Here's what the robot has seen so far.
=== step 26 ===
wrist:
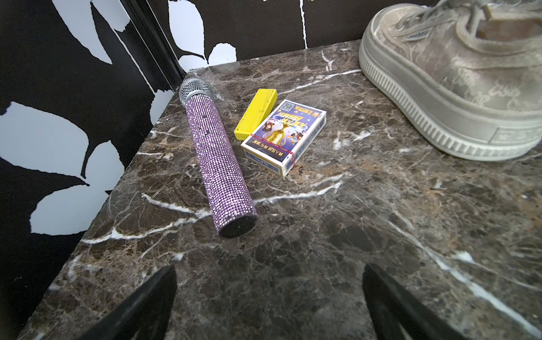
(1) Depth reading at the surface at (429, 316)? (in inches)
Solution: 2.5 inches
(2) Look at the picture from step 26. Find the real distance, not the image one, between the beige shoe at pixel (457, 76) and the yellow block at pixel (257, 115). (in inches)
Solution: 7.7 inches
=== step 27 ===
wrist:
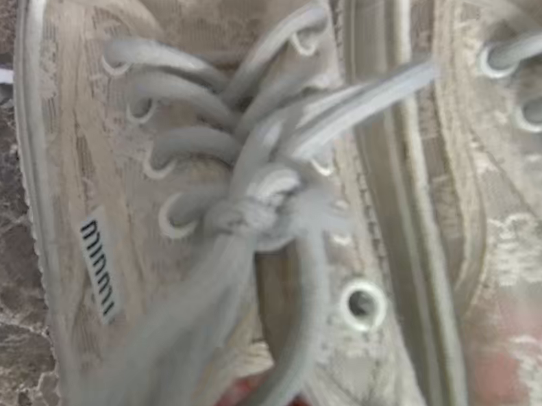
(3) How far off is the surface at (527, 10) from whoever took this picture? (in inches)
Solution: 5.9 inches
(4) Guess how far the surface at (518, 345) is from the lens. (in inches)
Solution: 4.8 inches
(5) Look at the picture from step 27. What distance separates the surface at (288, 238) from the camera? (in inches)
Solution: 3.3 inches
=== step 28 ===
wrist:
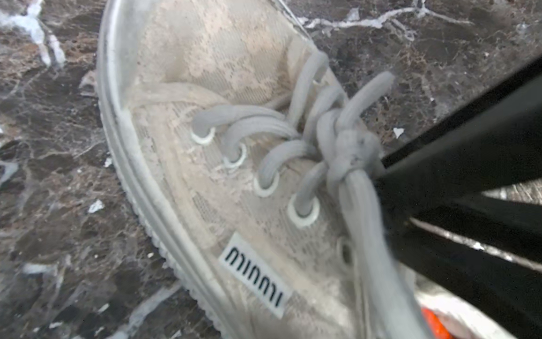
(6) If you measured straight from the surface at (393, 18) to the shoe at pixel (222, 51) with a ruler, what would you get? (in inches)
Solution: 5.7 inches
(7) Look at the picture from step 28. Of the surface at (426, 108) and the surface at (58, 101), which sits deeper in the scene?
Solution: the surface at (426, 108)
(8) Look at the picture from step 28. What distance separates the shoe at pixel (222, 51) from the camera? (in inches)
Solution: 5.4 inches
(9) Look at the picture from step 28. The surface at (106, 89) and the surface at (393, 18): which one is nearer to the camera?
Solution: the surface at (106, 89)
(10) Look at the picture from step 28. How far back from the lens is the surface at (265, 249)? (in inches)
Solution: 3.5 inches
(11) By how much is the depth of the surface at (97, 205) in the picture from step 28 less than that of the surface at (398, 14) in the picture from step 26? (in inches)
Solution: 4.2 inches
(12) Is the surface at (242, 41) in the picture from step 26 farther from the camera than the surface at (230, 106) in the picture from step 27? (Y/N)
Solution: Y
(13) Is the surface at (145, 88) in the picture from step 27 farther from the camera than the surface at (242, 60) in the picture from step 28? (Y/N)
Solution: N
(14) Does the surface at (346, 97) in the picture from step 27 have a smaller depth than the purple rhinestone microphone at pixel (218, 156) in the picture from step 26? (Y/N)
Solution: Y
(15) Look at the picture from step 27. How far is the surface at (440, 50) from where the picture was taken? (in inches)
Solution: 5.4 inches
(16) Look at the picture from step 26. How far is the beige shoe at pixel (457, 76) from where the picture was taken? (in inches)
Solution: 6.2 inches
